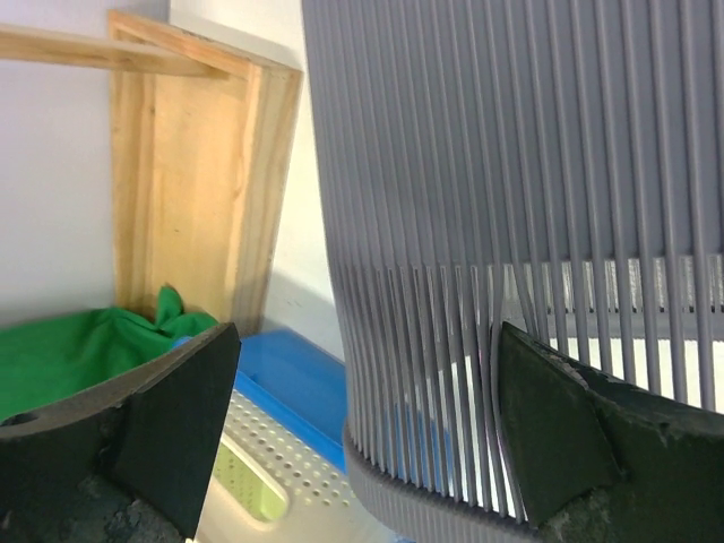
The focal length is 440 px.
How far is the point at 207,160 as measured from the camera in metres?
0.511

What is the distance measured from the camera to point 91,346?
0.565 m

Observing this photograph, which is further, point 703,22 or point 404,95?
point 404,95

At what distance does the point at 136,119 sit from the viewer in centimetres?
53.0

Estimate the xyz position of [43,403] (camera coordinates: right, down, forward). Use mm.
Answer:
(-367, 150, 492)

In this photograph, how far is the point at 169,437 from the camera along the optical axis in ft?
0.310

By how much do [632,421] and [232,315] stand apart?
462 mm

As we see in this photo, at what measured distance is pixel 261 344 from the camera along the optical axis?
0.461 m

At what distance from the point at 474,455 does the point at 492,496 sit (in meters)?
0.013

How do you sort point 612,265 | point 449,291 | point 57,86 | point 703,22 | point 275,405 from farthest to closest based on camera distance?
point 57,86
point 275,405
point 449,291
point 612,265
point 703,22

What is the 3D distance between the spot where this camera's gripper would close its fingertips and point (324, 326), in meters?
0.341

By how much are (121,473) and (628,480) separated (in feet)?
0.278

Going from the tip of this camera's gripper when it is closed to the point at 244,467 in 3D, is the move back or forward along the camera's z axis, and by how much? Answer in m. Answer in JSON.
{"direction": "forward", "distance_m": 0.178}

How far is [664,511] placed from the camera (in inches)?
2.48

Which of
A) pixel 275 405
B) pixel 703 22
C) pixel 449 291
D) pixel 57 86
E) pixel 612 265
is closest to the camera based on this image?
pixel 703 22

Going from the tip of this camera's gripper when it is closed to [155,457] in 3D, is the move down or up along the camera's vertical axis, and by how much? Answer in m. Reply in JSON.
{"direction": "down", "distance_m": 0.019}

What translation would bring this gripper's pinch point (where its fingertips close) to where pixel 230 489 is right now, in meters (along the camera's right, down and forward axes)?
(-0.095, 0.134, 0.158)

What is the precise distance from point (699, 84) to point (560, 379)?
0.078m

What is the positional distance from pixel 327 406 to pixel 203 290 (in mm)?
282

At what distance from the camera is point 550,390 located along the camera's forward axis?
3.87 inches

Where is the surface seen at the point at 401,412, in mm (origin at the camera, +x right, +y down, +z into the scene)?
(12, 51, 160)

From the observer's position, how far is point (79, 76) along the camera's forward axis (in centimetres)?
47.5

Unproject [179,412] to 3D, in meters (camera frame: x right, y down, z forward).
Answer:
(-0.043, 0.032, 0.100)

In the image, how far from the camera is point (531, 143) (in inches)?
4.83

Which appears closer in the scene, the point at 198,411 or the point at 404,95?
the point at 198,411

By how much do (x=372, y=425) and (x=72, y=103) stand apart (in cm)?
51.4
